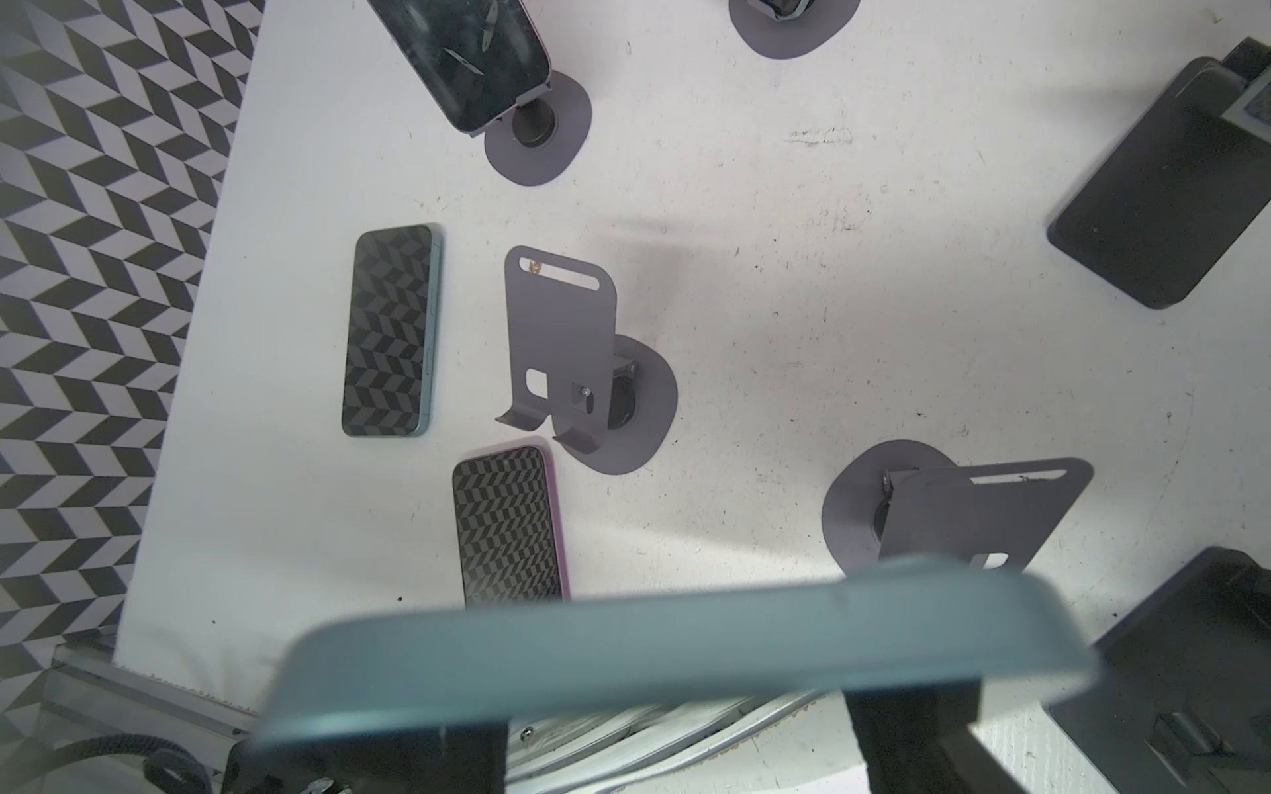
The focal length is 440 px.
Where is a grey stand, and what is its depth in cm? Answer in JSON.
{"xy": [907, 503], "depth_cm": 15.5}
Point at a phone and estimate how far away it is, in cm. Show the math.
Location: (390, 351)
Edge pixels: (385, 435), (399, 228)
Size in the image = sqrt((399 - 385)^2 + (435 - 228)^2) = 207 px
True size ≈ 15.2 cm
Depth = focal length * true size / size in the image = 440 * 15.2 / 207 = 32.3 cm
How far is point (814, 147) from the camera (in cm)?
28.8
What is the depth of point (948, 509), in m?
0.15
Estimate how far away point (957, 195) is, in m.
0.27
